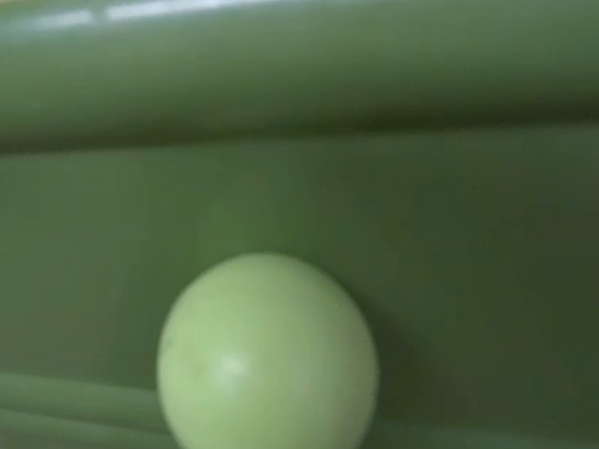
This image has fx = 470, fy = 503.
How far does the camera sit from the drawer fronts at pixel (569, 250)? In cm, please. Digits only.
5.7
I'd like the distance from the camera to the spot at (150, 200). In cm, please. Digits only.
5.7
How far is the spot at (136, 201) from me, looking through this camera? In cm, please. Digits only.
5.7
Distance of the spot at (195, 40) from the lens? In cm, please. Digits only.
4.7
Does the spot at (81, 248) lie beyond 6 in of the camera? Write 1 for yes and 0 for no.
0
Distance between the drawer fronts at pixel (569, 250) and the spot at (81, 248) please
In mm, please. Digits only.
58
